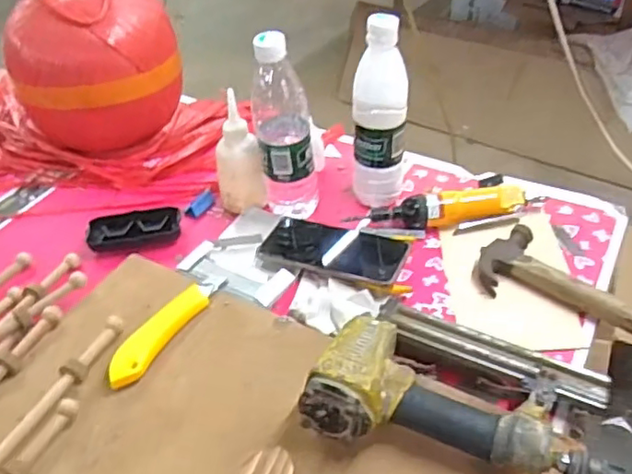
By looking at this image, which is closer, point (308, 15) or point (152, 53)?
point (152, 53)

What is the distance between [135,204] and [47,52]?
209 mm

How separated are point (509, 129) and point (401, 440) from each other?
4.732ft

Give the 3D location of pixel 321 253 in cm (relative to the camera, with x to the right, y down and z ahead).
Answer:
(0.7, 2.0, 76.8)

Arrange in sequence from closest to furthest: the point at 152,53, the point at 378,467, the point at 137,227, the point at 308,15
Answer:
the point at 378,467, the point at 137,227, the point at 152,53, the point at 308,15

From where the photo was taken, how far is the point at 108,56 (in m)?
0.751

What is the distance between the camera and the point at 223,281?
0.661m

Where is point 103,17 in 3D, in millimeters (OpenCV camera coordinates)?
(-263, -272, 760)

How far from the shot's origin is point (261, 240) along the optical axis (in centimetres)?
71.2

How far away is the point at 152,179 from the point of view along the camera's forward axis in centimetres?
82.4

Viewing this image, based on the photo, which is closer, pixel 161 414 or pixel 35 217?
pixel 161 414

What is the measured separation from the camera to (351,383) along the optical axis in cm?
48.4

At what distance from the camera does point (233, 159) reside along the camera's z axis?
0.724 meters

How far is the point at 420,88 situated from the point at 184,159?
1.171 meters

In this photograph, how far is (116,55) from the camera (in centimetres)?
75.6

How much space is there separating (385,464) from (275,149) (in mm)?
350

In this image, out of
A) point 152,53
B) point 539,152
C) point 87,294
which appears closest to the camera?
point 87,294

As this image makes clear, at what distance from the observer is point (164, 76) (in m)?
0.812

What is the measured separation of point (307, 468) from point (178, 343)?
18.1cm

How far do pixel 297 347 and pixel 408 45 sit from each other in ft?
4.557

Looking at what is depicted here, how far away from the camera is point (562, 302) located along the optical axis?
0.613 meters

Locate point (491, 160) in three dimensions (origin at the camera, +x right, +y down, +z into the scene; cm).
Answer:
(52.8, -22.9, 184.9)
